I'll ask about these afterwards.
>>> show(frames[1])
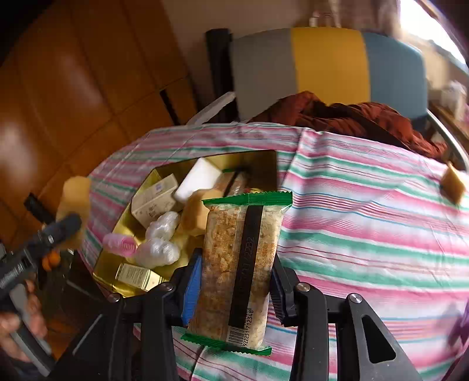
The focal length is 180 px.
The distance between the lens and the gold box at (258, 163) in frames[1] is 31.9 cm.
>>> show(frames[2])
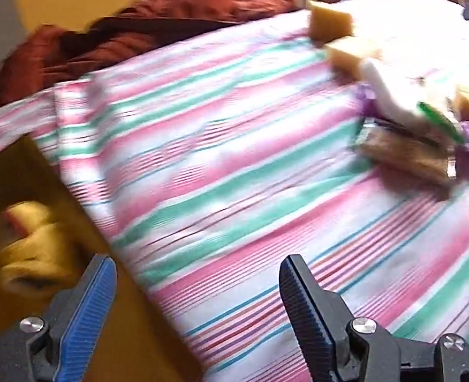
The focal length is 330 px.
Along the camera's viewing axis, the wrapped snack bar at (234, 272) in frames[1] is 10.2 cm out.
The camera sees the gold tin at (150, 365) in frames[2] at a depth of 19.1 cm.
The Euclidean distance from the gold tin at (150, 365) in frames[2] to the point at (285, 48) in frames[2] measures 42.3 cm.
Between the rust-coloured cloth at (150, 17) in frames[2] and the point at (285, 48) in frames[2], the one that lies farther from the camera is the rust-coloured cloth at (150, 17) in frames[2].
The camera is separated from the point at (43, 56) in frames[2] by 50.9 cm.
